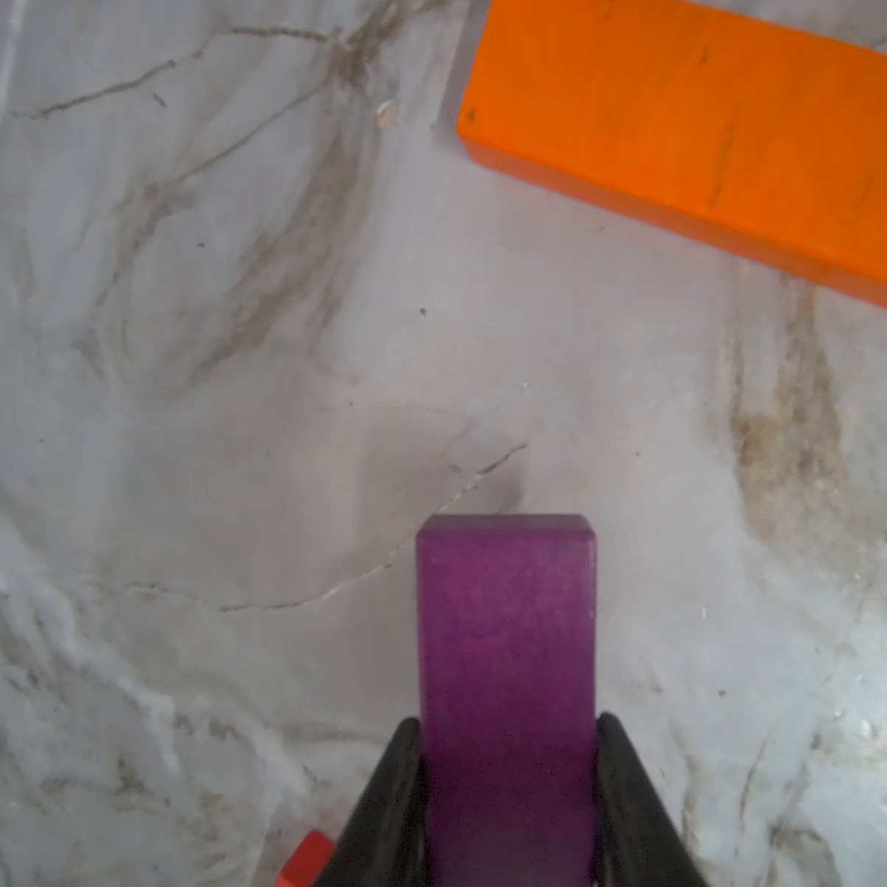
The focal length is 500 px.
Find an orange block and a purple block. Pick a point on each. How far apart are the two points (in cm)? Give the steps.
Orange block: pixel (823, 155), depth ~ 8.1 cm
Purple block: pixel (507, 571), depth ~ 7.9 cm
Gap in the image plane ~ 8.1 cm
Depth gap = 8.1 - 7.9 = 0.2 cm
Distance = sqrt(gap in the image plane**2 + depth gap**2) = sqrt(8.1**2 + 0.2**2) = 8.1 cm
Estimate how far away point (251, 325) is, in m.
0.127
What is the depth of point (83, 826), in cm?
16.3
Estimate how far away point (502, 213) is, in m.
0.108
